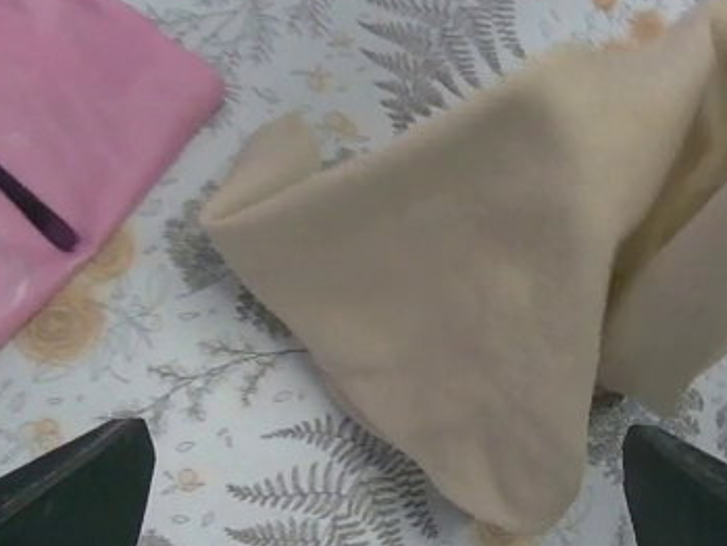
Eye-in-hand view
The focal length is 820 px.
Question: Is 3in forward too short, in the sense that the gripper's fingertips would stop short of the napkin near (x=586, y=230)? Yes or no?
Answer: yes

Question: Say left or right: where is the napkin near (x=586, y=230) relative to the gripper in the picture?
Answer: right

